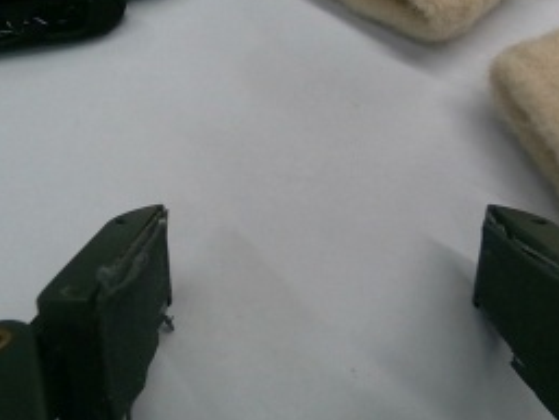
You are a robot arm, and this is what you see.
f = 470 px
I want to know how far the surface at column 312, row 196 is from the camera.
The camera is 12.3 cm from the surface at column 312, row 196.
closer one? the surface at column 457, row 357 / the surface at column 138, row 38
Going with the surface at column 457, row 357.
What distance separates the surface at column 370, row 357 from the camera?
Close to 10.3 cm.
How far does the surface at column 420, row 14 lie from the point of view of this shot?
The depth is 13.5 cm.
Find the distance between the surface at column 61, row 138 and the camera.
It's 13.3 cm away.
